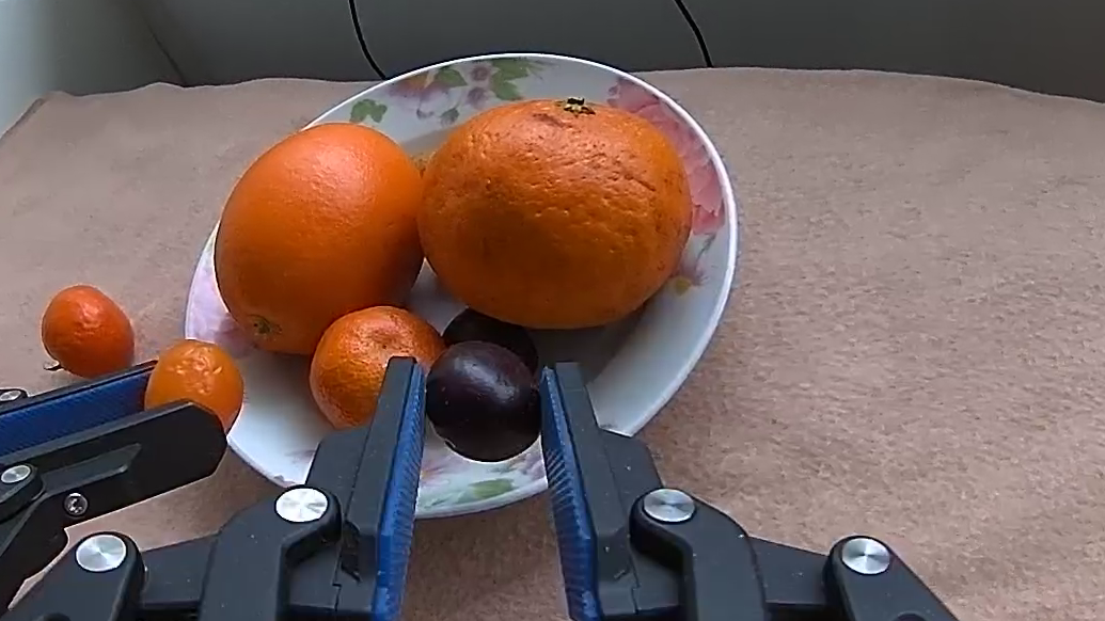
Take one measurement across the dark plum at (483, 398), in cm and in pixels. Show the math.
Physical size ≈ 2.4 cm
Endpoints: (483, 341), (483, 462)
Size in pixels = 462 - 341 = 121 px
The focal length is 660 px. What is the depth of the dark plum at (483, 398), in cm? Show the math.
Depth = focal length * physical size / size in pixels = 660 * 2.4 / 121 = 13.1 cm
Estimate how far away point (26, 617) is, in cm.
5.0
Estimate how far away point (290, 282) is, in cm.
17.2
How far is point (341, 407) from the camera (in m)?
0.156
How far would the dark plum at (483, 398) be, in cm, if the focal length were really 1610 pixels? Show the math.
Depth = focal length * physical size / size in pixels = 1610 * 2.4 / 121 = 31.9 cm
